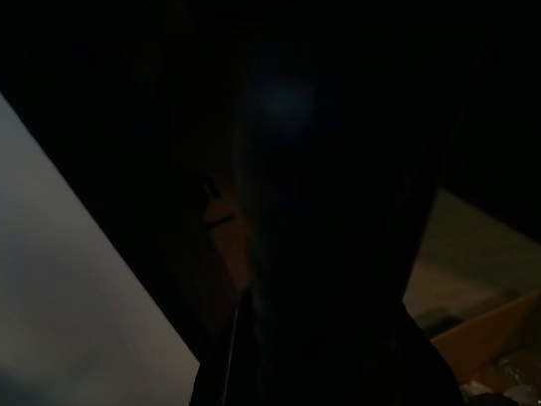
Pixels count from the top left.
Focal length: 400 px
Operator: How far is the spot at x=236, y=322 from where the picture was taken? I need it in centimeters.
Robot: roughly 7.3 cm
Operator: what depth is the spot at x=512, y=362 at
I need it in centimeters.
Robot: roughly 71.4 cm
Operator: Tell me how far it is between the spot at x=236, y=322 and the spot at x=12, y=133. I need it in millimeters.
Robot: roughly 325 mm
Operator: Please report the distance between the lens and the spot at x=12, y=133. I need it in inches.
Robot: roughly 12.6 in
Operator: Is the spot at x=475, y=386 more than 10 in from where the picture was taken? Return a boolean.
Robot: true
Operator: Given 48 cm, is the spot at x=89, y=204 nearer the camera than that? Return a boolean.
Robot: true
